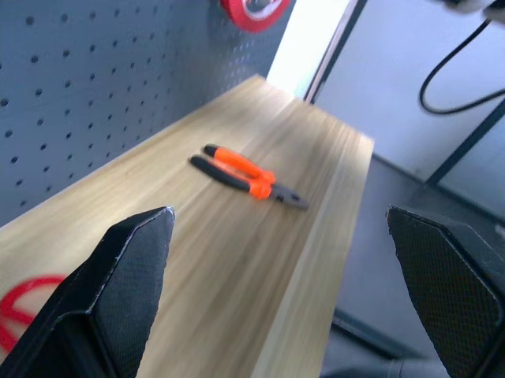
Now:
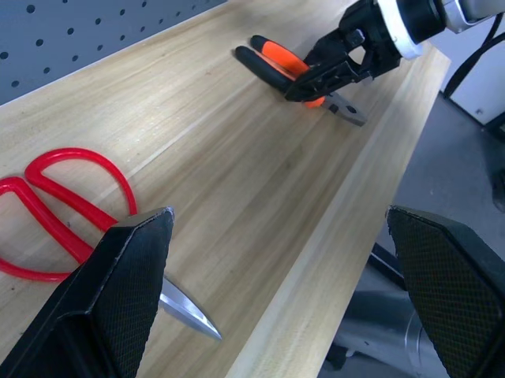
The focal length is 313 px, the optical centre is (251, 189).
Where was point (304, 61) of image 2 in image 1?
[251, 160]
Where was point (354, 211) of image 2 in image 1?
[311, 291]
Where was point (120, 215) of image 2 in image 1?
hidden
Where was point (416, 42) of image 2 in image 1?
moved
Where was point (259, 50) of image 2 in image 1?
[212, 156]
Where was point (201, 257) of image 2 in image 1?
[172, 361]
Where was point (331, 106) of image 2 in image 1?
[278, 196]
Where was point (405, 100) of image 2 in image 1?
[341, 179]
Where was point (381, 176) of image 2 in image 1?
[331, 254]
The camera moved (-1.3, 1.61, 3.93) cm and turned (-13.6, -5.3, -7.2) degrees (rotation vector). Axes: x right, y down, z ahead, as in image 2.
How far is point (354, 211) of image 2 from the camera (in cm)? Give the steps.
Match in image 1: (311, 291)
Lens distortion: small
With the camera's turn undone = (311, 291) rotated by (13.6, 5.3, 7.2) degrees = (329, 223)
Parallax in x = 329 - 354 = -25 px
Pixels from centre = 329 - 251 = 78 px
Depth = (focal length * move right - pixels from centre * move ahead) / parallax = (313 * (-1.3) - 78 * 3.93) / (-25) = (-406.9 - 306.54) / (-25) = -713.44 / (-25) = 28.5 cm
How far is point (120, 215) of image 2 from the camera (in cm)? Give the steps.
Match in image 1: hidden, so can't triangulate
Depth: about 21.2 cm
